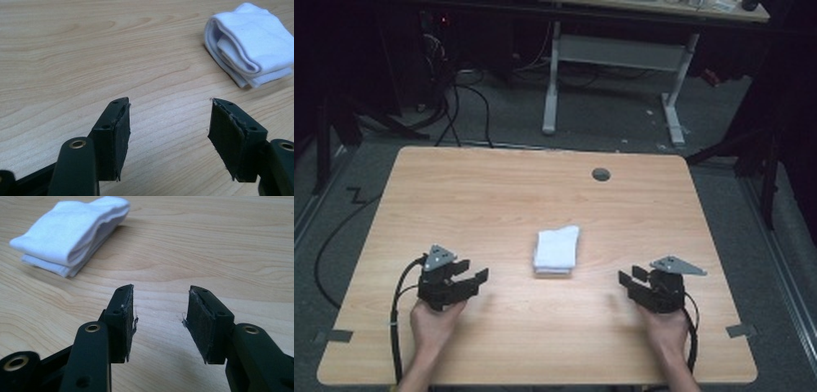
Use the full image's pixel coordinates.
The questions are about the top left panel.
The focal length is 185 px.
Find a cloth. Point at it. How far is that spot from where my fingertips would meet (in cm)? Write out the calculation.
Where the fingertips would meet: pixel (168, 114), depth ≈ 11.4 cm
Cloth: pixel (254, 42), depth ≈ 18.8 cm
Forward = object depth − fingertip depth = 18.8 − 11.4 = 7.4 cm
Right of the fingertips ≈ 9.5 cm
Down from the fingertips ≈ -6.9 cm
Straight-line distance = √(forward² + right² + down²) = √(7.4² + 9.5² + (-6.9)²) = 13.9 cm
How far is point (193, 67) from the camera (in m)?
0.20
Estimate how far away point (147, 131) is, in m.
0.14
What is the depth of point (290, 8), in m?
0.38
